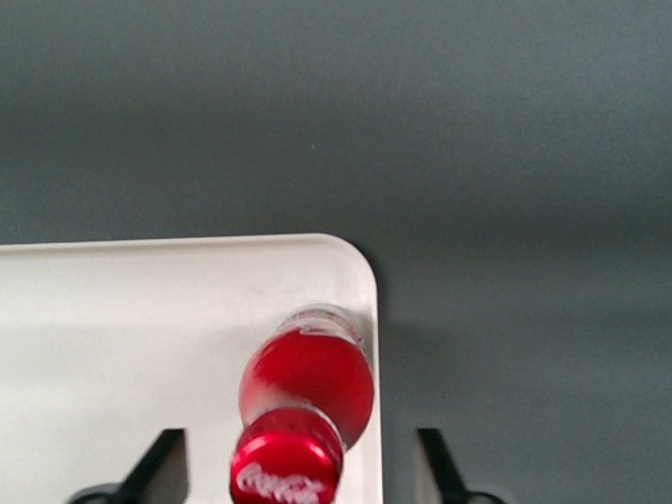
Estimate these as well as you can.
Query: Which of the tray at x=71, y=368 and the coke bottle at x=301, y=420 is at the front, depth-wise? Tell me briefly.
Result: Should be the coke bottle.
Query: I need the actual distance from the tray at x=71, y=368 to the coke bottle at x=301, y=420, not the on-screen one. I need it in cm. Round it. Tell me briefly.
Result: About 23 cm apart.
Query: Could you estimate how far the surface at x=74, y=194 is from the camera (cm)? Round it. Tell me briefly.
Result: Roughly 30 cm.
Query: So how far away from us is the surface at x=433, y=82 in this picture (cm)? Round it. Tell me briefly.
Result: Close to 31 cm.
Query: Quick one: depth of the surface at x=593, y=357 (cm)? Round it. Tell me briefly.
Result: Approximately 31 cm.
Query: Could you work out the distance between the surface at x=593, y=167 and the surface at x=593, y=357 (cm)? Round it. Tell me briefly.
Result: ~12 cm
